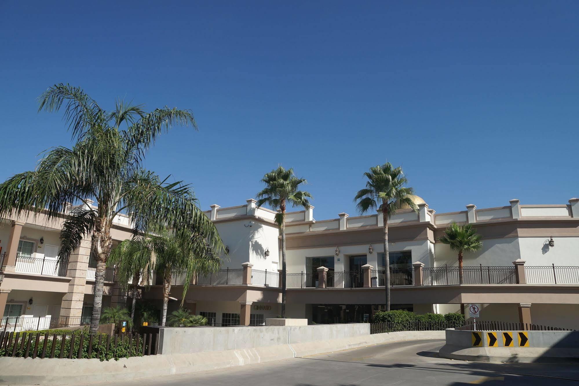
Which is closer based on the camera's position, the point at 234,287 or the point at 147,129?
the point at 147,129

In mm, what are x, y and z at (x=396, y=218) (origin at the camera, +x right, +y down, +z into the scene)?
(7131, 1695, 29609)

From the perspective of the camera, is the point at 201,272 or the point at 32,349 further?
the point at 201,272

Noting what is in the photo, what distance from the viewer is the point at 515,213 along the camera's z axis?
26.7 meters

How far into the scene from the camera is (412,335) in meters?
23.7

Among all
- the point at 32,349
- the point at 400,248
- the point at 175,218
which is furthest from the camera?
the point at 400,248

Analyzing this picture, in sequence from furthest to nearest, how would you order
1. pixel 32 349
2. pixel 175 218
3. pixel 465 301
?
pixel 465 301 → pixel 175 218 → pixel 32 349

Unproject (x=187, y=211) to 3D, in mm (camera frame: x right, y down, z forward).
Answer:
(-3036, 537, 13141)

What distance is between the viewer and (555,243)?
85.1ft

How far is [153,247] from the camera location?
24469 mm

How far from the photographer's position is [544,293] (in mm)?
23625

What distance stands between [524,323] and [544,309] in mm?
8920

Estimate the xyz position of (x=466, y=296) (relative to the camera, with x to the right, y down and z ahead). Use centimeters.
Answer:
(985, 578, 2464)

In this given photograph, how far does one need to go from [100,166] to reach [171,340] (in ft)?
17.2

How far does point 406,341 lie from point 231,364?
12463mm

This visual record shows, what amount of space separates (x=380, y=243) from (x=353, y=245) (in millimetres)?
1949

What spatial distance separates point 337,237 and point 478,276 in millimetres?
9426

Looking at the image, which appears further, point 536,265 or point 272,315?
point 272,315

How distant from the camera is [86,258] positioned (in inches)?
1031

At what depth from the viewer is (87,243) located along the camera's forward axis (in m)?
26.1

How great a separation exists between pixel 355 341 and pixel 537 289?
451 inches

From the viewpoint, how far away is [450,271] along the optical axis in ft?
86.6

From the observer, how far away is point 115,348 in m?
10.7
